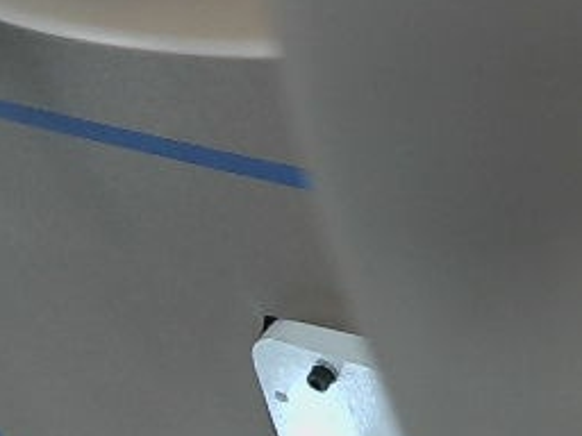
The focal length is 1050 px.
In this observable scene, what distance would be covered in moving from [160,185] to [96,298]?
0.378 feet

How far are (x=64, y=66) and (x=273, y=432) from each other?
0.212m

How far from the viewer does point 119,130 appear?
1.417ft

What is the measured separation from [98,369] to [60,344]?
2.5 cm

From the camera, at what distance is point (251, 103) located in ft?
1.236

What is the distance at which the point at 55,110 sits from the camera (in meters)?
0.448

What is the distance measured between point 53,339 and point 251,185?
22.8 cm

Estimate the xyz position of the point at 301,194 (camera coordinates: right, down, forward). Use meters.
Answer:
(0.004, -0.009, 0.396)

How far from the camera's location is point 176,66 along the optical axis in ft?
1.265

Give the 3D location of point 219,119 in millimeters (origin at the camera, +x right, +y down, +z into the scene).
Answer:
(-26, -37, 393)

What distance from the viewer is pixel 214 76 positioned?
14.91 inches

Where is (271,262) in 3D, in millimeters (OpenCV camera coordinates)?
(-8, 18, 435)

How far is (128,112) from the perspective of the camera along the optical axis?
1.382ft

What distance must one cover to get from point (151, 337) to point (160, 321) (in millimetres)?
18

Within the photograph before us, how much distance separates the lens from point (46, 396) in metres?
0.651

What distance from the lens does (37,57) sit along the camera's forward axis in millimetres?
428

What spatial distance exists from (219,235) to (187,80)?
80mm

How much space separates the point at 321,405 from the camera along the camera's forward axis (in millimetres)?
458
